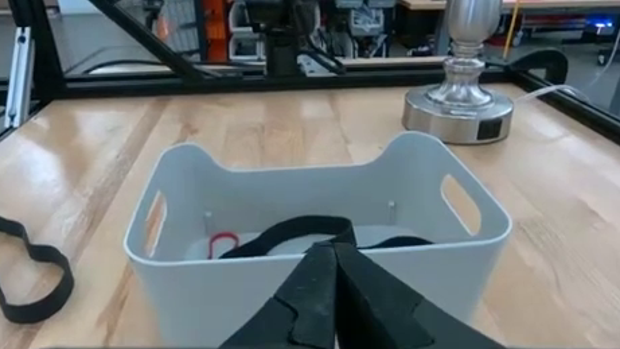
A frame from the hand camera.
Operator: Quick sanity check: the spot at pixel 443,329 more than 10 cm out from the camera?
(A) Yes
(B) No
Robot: (B)
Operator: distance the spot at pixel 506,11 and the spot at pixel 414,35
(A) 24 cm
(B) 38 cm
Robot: (B)
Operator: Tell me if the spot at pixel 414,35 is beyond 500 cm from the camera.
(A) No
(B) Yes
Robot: (A)
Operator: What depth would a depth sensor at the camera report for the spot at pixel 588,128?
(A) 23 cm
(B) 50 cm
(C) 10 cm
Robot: (B)
